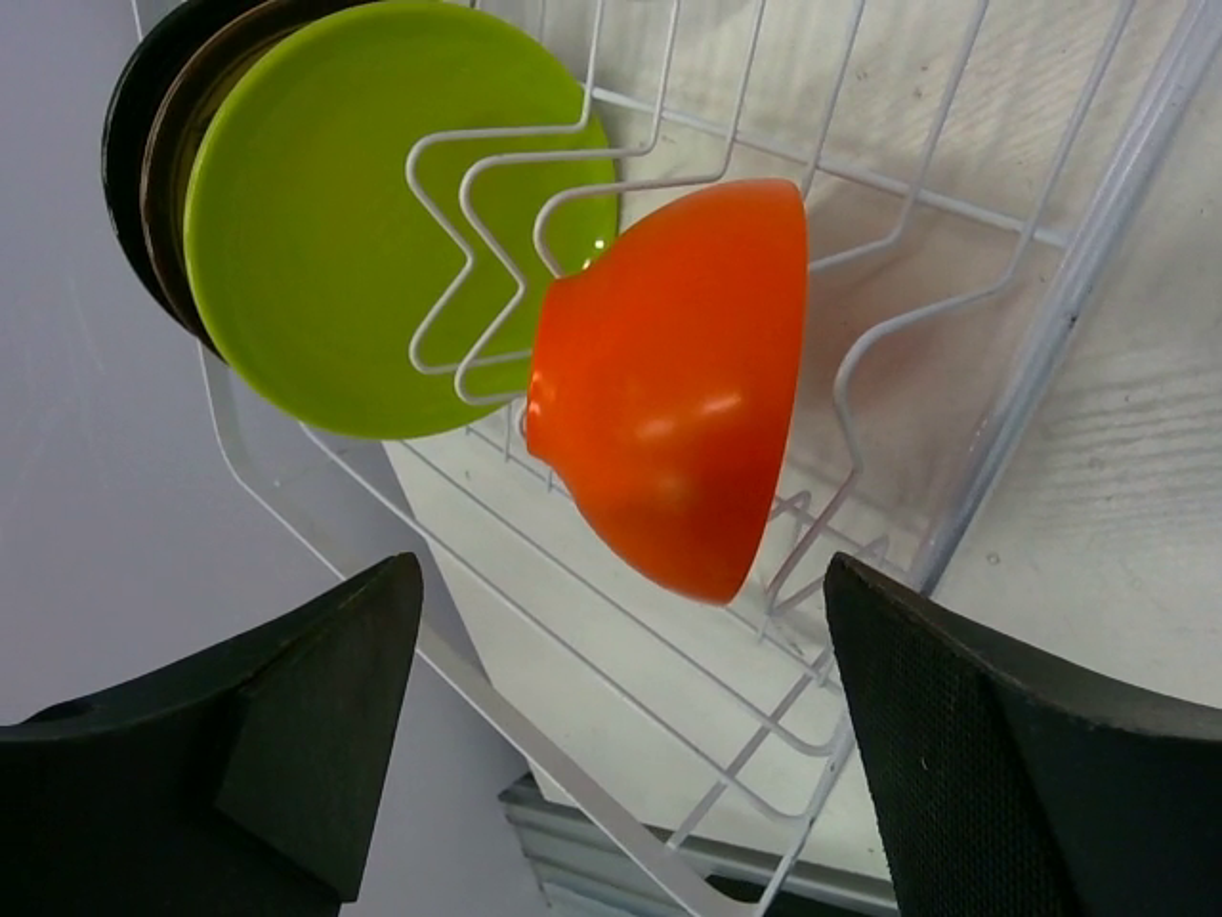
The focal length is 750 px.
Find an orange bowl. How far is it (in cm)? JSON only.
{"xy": [669, 344], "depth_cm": 16.0}
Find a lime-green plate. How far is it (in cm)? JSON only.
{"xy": [319, 262], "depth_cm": 23.7}
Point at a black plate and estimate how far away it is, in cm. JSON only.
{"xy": [138, 86], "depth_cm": 22.6}
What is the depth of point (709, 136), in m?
0.25
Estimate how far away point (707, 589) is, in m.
0.18
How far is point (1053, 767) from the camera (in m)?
0.07
